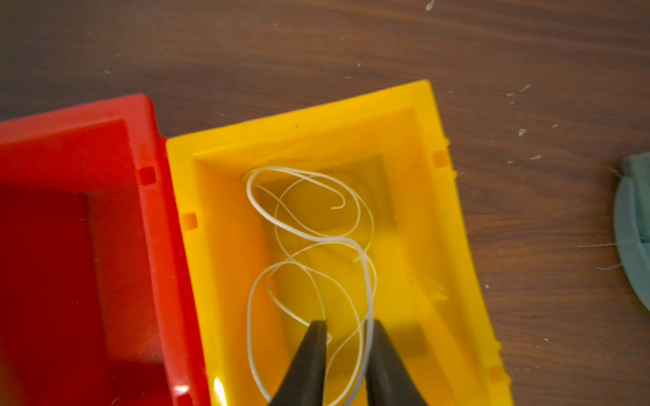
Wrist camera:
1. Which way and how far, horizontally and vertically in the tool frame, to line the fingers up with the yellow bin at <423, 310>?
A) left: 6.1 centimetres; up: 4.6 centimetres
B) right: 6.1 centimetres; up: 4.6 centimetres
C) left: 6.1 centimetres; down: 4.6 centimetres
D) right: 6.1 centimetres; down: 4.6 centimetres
D
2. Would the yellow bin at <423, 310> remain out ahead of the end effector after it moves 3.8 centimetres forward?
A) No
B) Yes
B
